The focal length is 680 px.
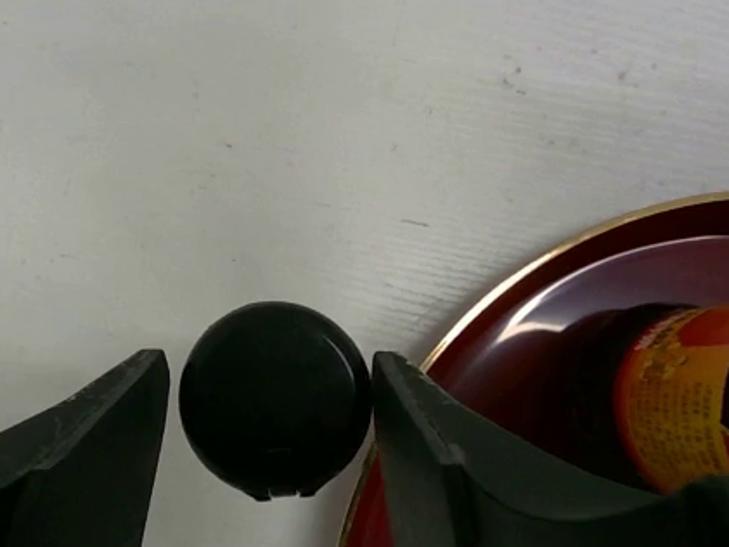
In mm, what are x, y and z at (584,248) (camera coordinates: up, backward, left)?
(8, -236, -73)

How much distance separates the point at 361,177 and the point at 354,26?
0.197 feet

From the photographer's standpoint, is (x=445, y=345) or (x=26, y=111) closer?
(x=445, y=345)

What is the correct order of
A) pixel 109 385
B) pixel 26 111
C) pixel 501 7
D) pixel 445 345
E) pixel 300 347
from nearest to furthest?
pixel 109 385 < pixel 300 347 < pixel 445 345 < pixel 26 111 < pixel 501 7

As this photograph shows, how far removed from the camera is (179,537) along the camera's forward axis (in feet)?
0.76

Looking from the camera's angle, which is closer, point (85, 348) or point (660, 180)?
point (85, 348)

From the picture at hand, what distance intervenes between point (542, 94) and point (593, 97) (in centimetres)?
1.9

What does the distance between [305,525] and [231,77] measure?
0.17m

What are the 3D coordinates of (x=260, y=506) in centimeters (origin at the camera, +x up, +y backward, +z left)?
(-8.3, -23.6, 3.7)

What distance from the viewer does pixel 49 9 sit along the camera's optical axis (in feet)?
0.84

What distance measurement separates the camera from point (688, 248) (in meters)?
0.26

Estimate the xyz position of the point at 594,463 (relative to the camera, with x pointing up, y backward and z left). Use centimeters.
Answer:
(-6.3, -23.1, -7.6)

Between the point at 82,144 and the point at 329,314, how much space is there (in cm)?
11.5

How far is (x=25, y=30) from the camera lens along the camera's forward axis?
0.25 metres

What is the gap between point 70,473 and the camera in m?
0.08

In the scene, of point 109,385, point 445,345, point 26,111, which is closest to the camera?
point 109,385

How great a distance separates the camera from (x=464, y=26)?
26.8 cm

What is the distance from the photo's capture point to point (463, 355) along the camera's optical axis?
240mm

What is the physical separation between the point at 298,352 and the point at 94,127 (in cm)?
15.9

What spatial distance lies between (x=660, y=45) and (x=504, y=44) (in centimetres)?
6.0

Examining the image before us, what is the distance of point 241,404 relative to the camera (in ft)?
0.45

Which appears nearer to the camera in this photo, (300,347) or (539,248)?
(300,347)

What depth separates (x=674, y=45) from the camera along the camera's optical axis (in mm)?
275
